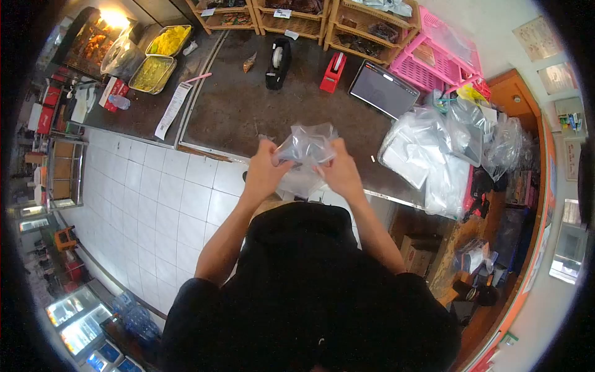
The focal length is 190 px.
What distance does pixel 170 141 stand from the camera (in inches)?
26.31

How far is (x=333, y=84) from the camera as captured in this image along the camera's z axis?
26.68 inches

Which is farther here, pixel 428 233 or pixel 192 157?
pixel 192 157

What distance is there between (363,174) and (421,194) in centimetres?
29.3

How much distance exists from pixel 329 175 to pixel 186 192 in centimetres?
154.1

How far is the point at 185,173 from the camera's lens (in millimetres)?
1464

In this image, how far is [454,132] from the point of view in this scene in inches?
25.08

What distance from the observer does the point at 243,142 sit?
679 mm

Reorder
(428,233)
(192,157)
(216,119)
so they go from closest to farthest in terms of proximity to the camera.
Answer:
(216,119), (428,233), (192,157)

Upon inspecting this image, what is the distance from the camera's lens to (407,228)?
97.1 centimetres

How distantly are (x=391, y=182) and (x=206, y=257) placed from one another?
0.689m

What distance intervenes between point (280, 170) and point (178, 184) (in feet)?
4.951

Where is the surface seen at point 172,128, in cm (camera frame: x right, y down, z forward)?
(-56.6, -24.4, 66.2)

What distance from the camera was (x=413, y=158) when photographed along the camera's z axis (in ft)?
2.245

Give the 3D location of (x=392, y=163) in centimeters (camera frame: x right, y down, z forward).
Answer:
(35.9, -8.7, 70.5)

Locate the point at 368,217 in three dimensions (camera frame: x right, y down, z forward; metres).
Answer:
(0.134, 0.067, 0.371)

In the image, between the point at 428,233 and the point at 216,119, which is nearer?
the point at 216,119

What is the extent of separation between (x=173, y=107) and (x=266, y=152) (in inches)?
24.26

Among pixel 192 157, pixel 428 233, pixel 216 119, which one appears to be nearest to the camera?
pixel 216 119

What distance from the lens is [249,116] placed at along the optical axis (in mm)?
686

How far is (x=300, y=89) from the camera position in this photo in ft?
2.288

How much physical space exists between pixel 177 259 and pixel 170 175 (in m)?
0.823
